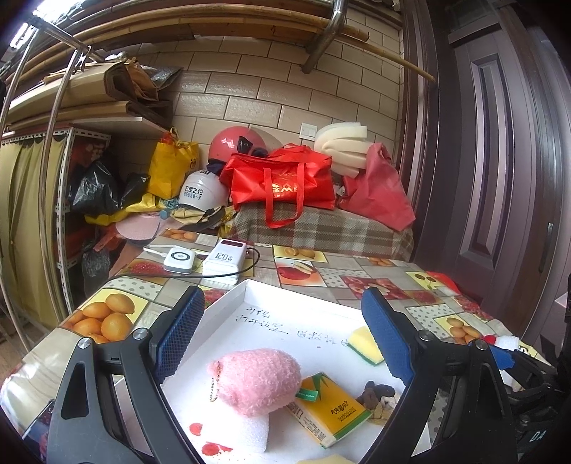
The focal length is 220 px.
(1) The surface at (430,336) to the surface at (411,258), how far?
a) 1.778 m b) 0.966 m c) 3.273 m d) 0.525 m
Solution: b
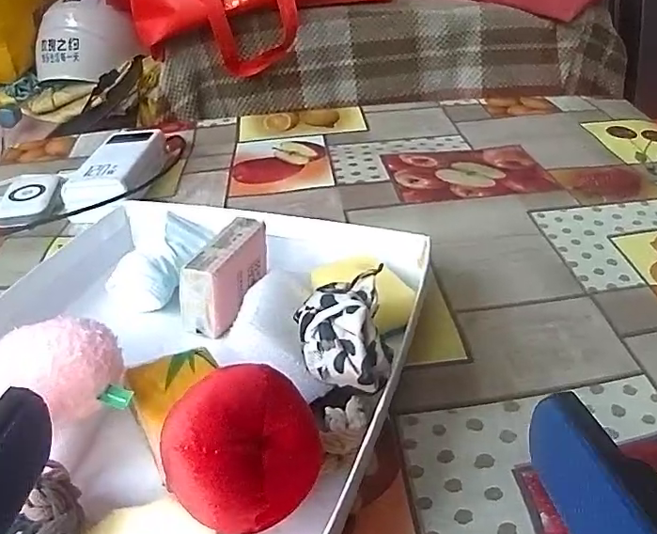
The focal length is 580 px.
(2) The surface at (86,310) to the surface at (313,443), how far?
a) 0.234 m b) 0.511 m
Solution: a
